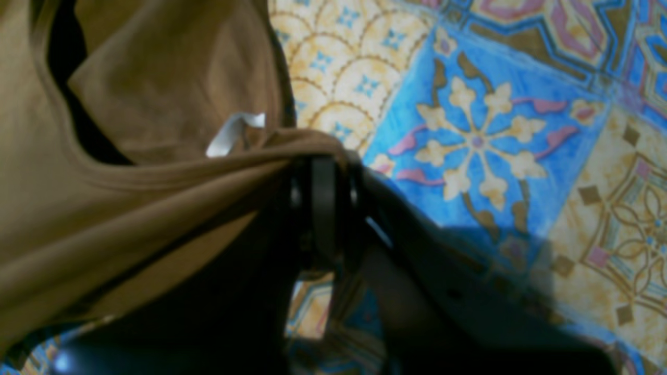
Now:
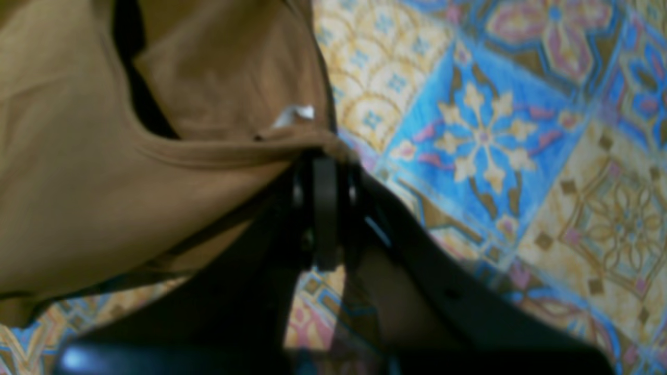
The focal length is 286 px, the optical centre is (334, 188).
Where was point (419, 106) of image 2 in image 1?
[395, 111]
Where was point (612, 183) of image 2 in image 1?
[641, 185]
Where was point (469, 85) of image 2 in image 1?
[455, 80]
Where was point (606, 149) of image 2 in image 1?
[632, 143]
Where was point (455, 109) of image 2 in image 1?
[440, 111]
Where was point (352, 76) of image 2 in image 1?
[313, 83]
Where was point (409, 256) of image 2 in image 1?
on the gripper
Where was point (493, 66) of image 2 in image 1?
[482, 53]
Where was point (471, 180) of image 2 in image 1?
[464, 196]
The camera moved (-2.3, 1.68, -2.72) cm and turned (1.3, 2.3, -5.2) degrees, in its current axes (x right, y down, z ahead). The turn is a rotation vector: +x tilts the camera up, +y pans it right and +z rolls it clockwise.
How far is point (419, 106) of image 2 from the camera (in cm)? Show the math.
In image 1: (395, 111)
Lens distortion: small
With the camera's turn undone = (395, 111) rotated by (-1.3, -2.3, 5.2) degrees = (389, 124)
Disparity in x = 389 − 419 = -30 px
Pixels from centre = 389 − 334 = 55 px
Depth = (focal length × move right − pixels from centre × move ahead) ÷ disparity = (286 × (-2.3) − 55 × (-2.72)) ÷ (-30) = (-657.8 − (-149.6)) ÷ (-30) = -508.2 ÷ (-30) = 16.9 cm
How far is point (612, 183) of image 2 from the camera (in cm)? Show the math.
In image 1: (641, 185)
Lens distortion: small
With the camera's turn undone = (641, 185) rotated by (-1.3, -2.3, 5.2) degrees = (616, 218)
Disparity in y = 218 − 183 = 35 px
Pixels from centre = 218 − 188 = 30 px
Depth = (focal length × move down − pixels from centre × move ahead) ÷ disparity = (286 × 1.68 − 30 × (-2.72)) ÷ 35 = (480.48 − (-81.6)) ÷ 35 = 562.08 ÷ 35 = 16.1 cm
